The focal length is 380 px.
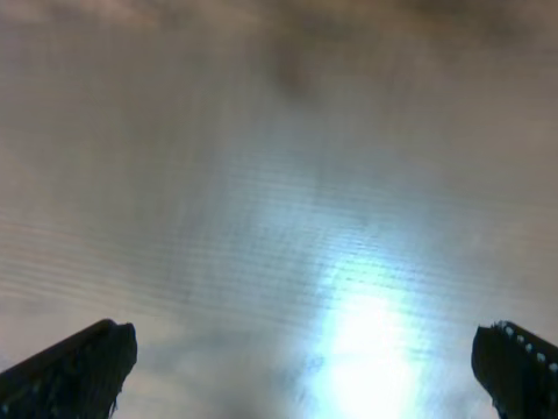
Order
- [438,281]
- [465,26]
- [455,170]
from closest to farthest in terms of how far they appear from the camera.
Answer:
[465,26] → [455,170] → [438,281]

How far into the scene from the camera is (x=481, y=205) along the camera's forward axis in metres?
0.195

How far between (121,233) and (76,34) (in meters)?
0.114

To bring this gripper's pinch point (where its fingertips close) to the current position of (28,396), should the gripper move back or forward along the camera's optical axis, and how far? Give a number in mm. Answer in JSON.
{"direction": "back", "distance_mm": 28}

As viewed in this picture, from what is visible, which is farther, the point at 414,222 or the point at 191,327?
the point at 191,327

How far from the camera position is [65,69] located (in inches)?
8.46

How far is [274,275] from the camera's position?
0.761 ft

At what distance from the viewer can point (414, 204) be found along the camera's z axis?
202 mm

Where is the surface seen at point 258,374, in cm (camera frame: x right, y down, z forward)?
(-1.3, 11.2, 25.9)

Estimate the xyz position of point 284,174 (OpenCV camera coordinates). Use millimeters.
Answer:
(3, -20, 210)

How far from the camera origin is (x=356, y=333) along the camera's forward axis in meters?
0.234

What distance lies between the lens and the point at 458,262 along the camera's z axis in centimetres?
20.8

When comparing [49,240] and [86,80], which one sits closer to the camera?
[86,80]

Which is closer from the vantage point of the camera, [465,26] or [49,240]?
[465,26]

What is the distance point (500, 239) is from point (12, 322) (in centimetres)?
33.1

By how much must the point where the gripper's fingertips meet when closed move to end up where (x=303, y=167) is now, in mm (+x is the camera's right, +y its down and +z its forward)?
(8, -57, 112)

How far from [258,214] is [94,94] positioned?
113 millimetres

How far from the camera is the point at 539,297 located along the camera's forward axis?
0.672 ft

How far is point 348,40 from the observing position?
0.600ft

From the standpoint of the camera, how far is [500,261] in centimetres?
20.3

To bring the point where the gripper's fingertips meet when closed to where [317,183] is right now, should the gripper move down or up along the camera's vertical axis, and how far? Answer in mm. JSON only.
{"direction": "up", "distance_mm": 48}

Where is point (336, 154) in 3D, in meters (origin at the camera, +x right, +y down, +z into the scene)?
(0.031, -0.030, 0.201)

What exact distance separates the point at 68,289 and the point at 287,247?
0.513ft

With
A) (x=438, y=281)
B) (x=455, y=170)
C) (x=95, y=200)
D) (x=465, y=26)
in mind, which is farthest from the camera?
(x=95, y=200)

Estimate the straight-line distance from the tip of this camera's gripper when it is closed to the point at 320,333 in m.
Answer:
0.152

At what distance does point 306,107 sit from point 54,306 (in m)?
0.221

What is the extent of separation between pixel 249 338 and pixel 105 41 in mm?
193
